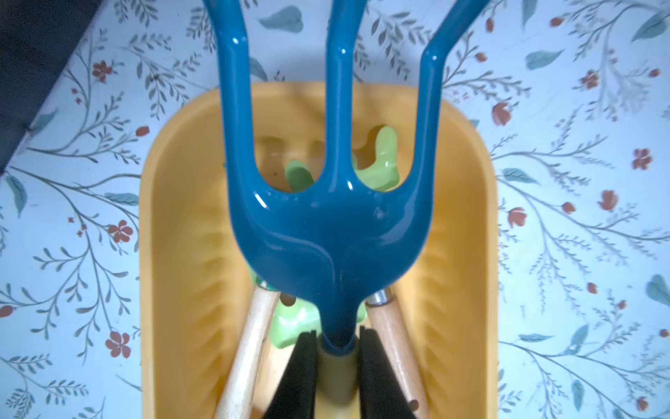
> Work out how far the spot at x=455, y=328 is from the camera's viewpoint. I need it in cm. Digits only.
13.4
> What's the camera's distance to the spot at x=296, y=138? I need it in cm. Digits only.
15.9
> Tell me: the spot at x=452, y=383 or the spot at x=482, y=277, which is nearer the camera?
spot at x=482, y=277
> Give me the range from the camera to the spot at x=523, y=201. I need it in cm. Digits only.
18.0
> Depth of the spot at x=561, y=344 from the viewer? I need it in cm. Digits only.
18.2
> Measure the straight-line distance from the spot at x=523, y=201 to the spot at x=562, y=280. I need it in cm. Digits only.
6.5
> From the camera, how far is the spot at x=562, y=280? I need it in cm. Digits only.
18.2
> How far is it from the spot at x=561, y=344 over to the spot at x=296, y=138? I need it in cm. Digits only.
24.9
